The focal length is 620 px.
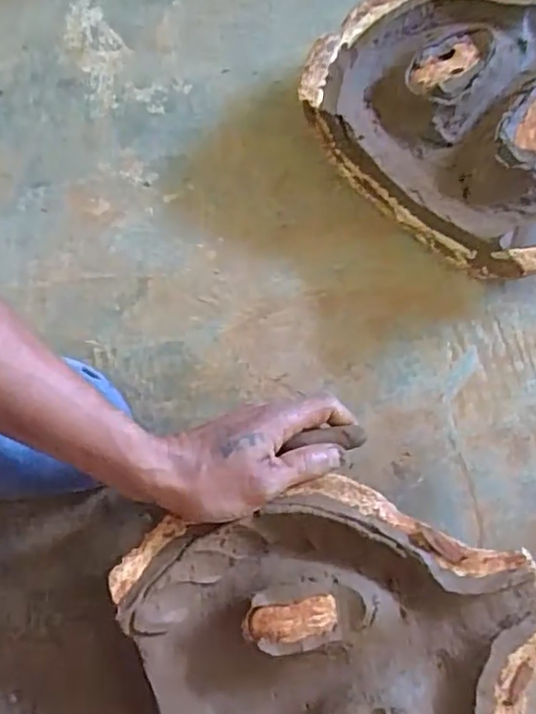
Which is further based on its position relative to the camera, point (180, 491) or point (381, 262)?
point (381, 262)

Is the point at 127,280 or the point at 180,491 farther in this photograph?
the point at 127,280

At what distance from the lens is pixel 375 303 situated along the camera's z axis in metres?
0.514

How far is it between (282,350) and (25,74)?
36.7 centimetres

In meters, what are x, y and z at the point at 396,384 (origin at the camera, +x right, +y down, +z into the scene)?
(0.104, 0.023, 0.493)

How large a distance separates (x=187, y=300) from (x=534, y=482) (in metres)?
0.314

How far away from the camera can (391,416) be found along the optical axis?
1.592 feet

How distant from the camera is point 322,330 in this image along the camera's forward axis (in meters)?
0.509

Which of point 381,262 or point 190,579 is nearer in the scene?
point 190,579

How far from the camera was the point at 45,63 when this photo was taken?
0.606 metres

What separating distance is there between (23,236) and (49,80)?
155 mm

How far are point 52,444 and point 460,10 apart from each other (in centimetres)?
47.4

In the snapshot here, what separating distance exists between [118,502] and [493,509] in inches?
11.47

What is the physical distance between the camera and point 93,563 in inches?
18.94

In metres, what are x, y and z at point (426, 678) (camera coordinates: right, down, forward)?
(0.104, 0.212, 0.393)

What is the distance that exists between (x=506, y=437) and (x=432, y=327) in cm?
10.5

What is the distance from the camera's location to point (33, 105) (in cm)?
58.4

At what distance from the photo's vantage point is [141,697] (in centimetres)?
45.6

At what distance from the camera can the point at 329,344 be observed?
50.4 cm

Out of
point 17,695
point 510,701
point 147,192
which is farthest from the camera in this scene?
point 147,192

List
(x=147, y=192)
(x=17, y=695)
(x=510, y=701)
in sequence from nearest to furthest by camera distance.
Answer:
(x=510, y=701), (x=17, y=695), (x=147, y=192)

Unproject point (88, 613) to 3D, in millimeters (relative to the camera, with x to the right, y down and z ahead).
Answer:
(-138, 198, 475)

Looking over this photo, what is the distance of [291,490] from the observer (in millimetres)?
418
